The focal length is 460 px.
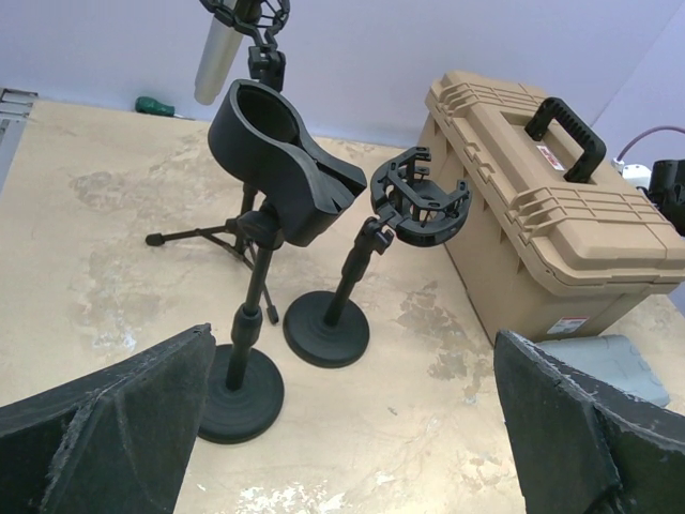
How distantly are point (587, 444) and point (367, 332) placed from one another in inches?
20.23

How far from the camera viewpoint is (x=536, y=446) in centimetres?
10.3

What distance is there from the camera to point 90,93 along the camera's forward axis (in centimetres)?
78.7

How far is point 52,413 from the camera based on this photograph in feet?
0.27

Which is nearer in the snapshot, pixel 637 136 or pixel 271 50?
pixel 271 50

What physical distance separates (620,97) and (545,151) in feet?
1.68

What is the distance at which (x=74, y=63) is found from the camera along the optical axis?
747 millimetres

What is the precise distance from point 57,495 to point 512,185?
1.928 ft

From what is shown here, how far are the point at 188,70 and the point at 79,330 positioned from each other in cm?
48.3

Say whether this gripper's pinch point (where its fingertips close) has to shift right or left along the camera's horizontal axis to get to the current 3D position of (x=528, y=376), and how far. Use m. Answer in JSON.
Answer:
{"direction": "right", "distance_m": 0.042}

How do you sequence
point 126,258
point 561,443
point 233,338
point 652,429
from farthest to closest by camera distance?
point 126,258
point 233,338
point 561,443
point 652,429

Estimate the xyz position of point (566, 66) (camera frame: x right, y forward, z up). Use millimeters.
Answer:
(473, 931, 401)

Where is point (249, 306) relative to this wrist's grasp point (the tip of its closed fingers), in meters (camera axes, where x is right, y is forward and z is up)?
(-0.080, 0.239, -0.016)

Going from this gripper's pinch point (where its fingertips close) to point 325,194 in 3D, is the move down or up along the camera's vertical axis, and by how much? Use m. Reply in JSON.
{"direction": "up", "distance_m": 0.061}

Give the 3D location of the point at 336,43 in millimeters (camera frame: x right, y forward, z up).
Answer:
(-9, 801, 370)

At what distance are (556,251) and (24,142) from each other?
72.0cm

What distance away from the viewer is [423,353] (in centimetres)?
60.3

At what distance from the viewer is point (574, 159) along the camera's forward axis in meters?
0.64

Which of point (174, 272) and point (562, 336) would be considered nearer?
point (174, 272)

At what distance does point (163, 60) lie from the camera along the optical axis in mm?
770

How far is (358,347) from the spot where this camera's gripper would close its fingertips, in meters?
0.43

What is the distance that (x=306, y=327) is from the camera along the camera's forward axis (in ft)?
1.86

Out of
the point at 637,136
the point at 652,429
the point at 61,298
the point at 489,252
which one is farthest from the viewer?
the point at 637,136

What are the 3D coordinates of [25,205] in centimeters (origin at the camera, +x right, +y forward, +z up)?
(-39.1, 59.8, 6.4)

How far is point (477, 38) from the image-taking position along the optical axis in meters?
0.84

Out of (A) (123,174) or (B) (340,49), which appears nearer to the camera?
(A) (123,174)

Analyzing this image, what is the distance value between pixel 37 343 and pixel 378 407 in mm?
361
